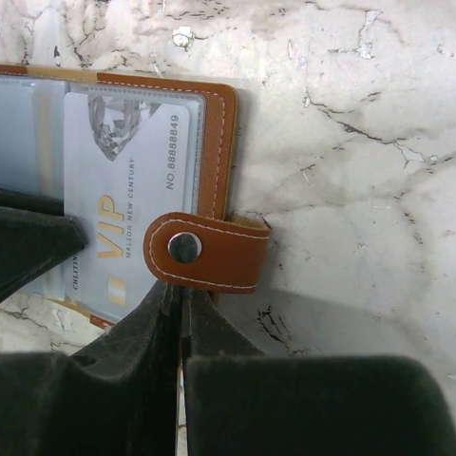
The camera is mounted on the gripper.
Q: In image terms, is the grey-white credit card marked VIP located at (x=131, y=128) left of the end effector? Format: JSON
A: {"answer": true}
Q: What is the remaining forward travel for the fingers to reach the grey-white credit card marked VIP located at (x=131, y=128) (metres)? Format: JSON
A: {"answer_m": 0.037}
